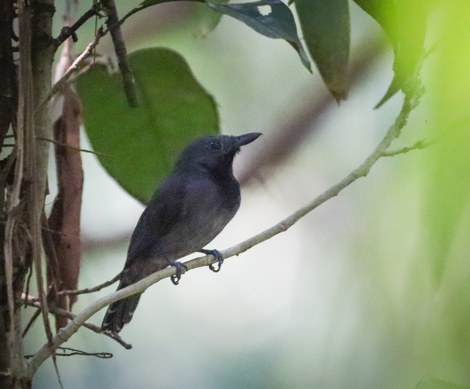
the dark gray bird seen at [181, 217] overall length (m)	0.140
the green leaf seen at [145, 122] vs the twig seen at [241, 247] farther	green leaf
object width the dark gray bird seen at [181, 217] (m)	0.054
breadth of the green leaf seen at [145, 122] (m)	0.072
